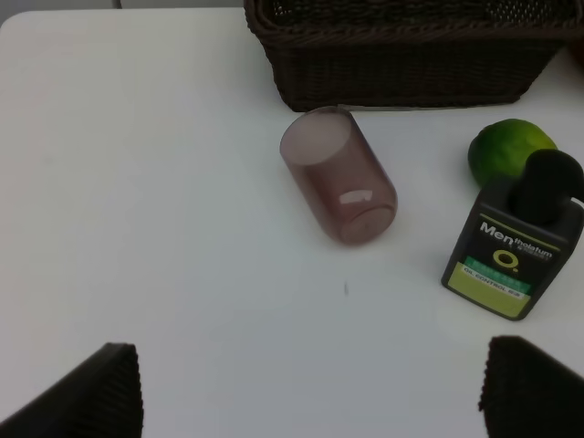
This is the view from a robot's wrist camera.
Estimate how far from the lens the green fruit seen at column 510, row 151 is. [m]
0.439

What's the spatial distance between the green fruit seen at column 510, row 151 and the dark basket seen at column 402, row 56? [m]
0.120

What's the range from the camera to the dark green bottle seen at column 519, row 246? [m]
0.339

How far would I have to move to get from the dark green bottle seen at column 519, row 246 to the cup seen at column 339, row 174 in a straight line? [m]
0.135

